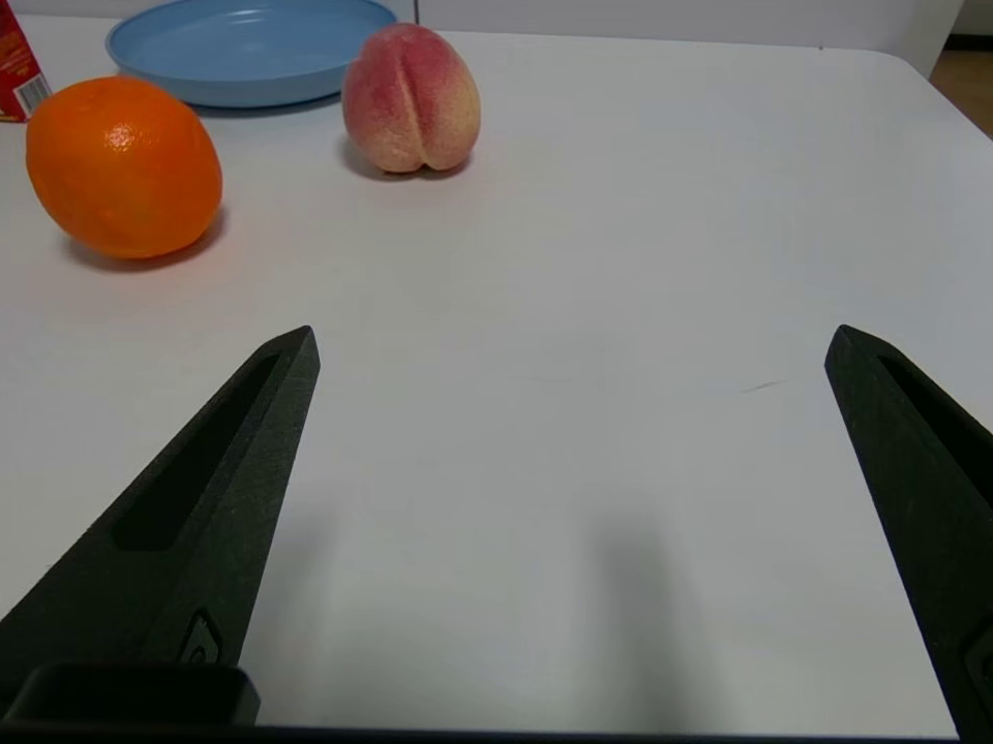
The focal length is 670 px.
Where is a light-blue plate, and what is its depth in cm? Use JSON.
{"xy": [233, 53], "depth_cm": 49.7}
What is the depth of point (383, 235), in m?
0.336
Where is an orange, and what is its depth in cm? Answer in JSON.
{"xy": [122, 163], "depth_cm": 27.3}
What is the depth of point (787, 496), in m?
0.228
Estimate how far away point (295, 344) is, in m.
0.112
